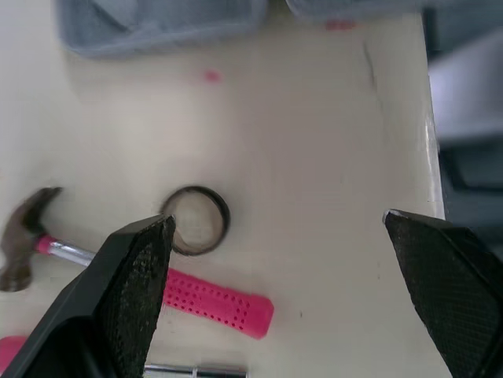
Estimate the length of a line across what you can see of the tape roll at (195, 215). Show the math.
Actual size ≈ 3.9 cm
Opposite edges: (186, 187), (208, 251)
Apparent size = sqrt((208 - 186)^2 + (251 - 187)^2) = 68 px
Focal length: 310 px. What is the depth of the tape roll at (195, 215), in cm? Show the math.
Depth = focal length * actual size / apparent size = 310 * 3.9 / 68 = 17.8 cm
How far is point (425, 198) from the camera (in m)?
0.176
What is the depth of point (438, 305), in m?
0.075
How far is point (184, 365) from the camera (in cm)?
19.3
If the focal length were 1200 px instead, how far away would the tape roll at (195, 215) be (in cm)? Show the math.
Depth = focal length * actual size / apparent size = 1200 * 3.9 / 68 = 68.8 cm
